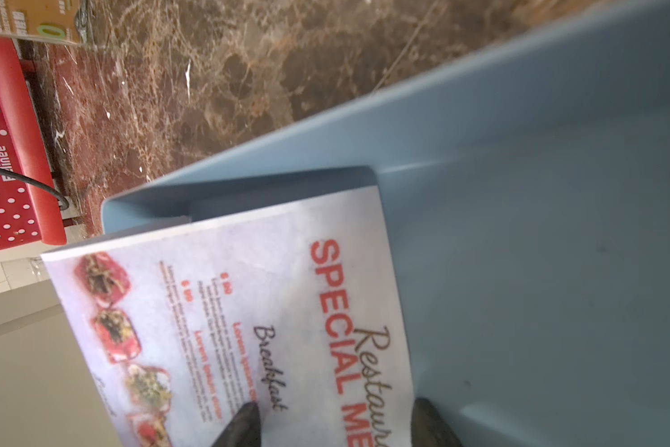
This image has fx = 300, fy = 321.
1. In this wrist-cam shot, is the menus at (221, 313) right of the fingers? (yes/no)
No
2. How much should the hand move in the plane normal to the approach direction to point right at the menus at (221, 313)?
The gripper should go 3.5 cm to the left and 3.0 cm up.
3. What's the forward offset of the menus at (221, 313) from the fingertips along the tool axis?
Still 1.0 cm.
